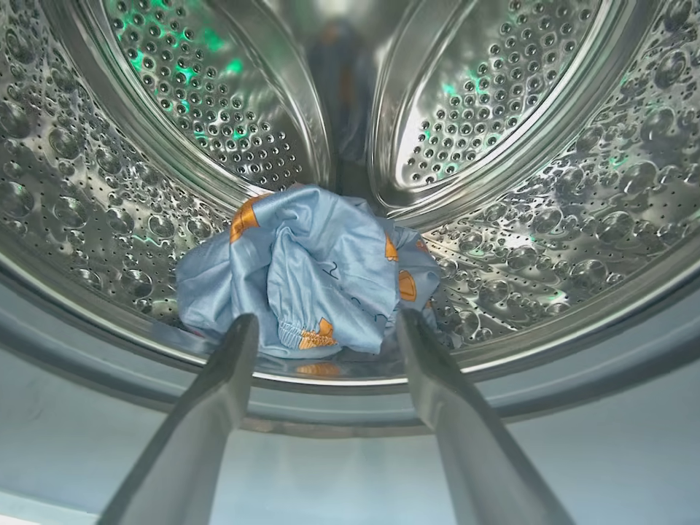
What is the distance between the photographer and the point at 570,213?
0.31m

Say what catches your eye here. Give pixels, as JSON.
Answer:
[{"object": "steel drum", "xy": [72, 182]}]

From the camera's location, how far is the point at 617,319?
0.16 meters

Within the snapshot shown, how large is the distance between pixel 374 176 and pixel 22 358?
35.5 cm

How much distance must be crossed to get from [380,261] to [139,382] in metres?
0.14

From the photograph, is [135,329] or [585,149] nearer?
[135,329]

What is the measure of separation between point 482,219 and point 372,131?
0.14 m

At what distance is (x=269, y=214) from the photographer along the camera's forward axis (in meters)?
0.19

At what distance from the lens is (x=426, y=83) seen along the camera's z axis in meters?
0.36

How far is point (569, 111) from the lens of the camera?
0.34 meters

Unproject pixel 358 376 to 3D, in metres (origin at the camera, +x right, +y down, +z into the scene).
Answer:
(0.005, 0.064, 0.197)

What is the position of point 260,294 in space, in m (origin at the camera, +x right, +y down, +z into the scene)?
(-0.051, 0.019, 0.201)

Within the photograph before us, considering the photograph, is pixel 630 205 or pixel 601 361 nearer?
pixel 601 361

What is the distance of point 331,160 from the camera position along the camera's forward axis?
0.40 m

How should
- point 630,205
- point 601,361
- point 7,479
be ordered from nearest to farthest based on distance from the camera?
point 7,479, point 601,361, point 630,205

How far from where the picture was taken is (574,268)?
0.29 metres

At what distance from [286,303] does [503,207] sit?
26.0 centimetres

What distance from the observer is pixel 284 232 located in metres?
0.21
